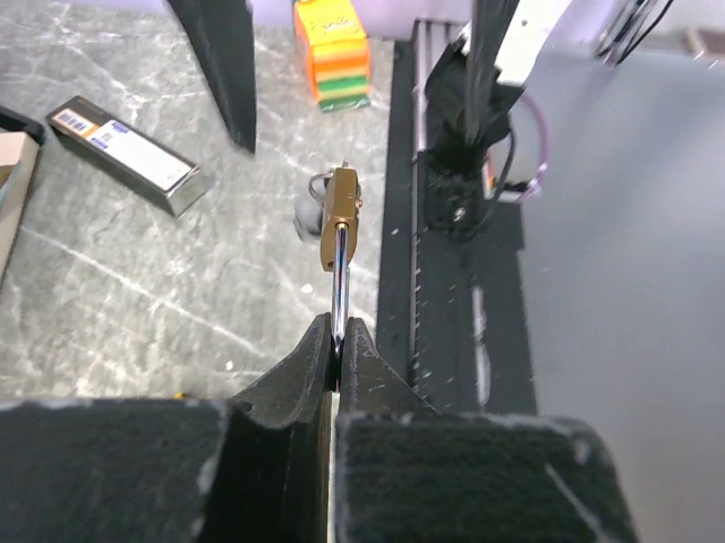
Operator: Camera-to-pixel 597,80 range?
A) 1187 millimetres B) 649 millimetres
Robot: B)
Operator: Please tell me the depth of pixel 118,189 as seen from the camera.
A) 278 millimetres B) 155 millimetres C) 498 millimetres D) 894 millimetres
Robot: C)
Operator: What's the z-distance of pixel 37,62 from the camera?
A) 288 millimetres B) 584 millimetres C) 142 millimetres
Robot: B)
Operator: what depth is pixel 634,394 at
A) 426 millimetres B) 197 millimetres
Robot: A)
